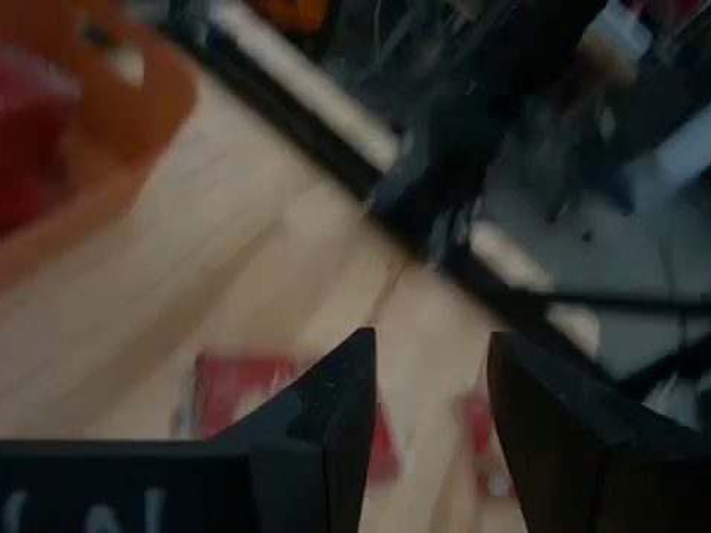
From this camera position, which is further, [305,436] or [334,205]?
[334,205]

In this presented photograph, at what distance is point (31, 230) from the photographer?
0.955ft

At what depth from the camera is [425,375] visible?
494mm

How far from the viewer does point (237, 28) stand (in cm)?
68.8

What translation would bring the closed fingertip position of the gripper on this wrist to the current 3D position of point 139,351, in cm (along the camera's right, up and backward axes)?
(-17.2, -4.1, -24.6)

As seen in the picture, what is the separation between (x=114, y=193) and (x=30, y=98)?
0.247ft

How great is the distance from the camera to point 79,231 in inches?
14.25

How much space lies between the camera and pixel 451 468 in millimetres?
438

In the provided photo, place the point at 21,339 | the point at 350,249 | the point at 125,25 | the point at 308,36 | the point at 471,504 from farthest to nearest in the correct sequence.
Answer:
1. the point at 308,36
2. the point at 350,249
3. the point at 471,504
4. the point at 125,25
5. the point at 21,339

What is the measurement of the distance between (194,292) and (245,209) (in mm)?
123

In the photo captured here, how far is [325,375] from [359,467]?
17 mm

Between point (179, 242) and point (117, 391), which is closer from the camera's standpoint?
point (117, 391)

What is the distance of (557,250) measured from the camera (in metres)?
3.104

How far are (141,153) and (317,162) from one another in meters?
0.243

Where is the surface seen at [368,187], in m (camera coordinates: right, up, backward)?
(0.018, 0.101, -0.618)

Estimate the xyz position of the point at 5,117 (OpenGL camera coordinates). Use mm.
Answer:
(-221, 94, -323)

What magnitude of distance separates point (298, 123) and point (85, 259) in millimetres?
332

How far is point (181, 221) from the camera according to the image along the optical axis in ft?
1.459

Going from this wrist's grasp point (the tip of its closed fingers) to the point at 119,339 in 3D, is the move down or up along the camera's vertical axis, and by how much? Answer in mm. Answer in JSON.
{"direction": "down", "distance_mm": 32}

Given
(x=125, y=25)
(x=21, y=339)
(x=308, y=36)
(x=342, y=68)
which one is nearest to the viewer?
(x=21, y=339)

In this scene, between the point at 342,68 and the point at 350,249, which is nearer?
the point at 350,249

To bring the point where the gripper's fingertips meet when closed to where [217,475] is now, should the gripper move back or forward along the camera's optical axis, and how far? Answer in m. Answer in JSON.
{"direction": "back", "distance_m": 0.073}

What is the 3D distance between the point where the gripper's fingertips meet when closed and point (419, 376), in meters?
0.393

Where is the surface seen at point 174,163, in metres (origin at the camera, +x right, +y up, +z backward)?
(-0.175, 0.100, -0.484)

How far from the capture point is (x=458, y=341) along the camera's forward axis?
557 millimetres

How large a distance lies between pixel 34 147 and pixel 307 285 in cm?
24.1

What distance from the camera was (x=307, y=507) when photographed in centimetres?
4.9
